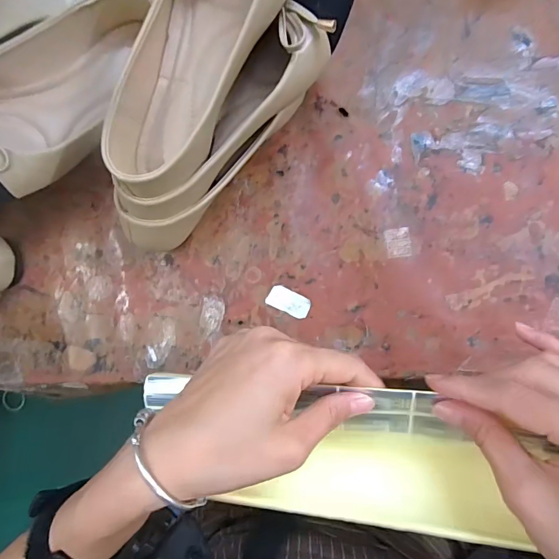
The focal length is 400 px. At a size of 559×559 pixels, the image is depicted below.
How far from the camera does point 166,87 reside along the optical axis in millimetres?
313

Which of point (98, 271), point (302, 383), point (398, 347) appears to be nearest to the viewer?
point (302, 383)

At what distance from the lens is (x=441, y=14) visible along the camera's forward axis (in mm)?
372

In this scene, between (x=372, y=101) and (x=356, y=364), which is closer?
(x=356, y=364)

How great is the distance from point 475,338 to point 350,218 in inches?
6.11

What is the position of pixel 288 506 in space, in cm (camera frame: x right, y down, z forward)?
(0.6, 14.2, 24.1)

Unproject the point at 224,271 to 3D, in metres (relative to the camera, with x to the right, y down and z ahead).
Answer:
(-0.052, -0.007, 0.382)

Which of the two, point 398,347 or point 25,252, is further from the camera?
point 25,252

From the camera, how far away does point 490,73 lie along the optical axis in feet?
1.192

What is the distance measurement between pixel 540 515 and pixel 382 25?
0.395m

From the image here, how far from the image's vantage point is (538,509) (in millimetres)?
170

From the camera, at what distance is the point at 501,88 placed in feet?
1.185

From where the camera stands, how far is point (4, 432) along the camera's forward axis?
128.1cm

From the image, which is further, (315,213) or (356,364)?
(315,213)

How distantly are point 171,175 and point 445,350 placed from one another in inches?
10.59

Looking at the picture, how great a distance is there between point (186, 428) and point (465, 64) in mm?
382

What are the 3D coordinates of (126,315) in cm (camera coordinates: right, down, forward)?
(-14.8, 3.5, 38.9)

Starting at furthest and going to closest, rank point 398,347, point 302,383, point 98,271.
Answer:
1. point 98,271
2. point 398,347
3. point 302,383

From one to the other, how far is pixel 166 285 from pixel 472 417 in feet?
0.941

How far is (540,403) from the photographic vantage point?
17.2cm

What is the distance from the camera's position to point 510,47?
362 mm

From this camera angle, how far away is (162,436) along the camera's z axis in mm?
191

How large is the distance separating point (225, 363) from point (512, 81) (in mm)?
356
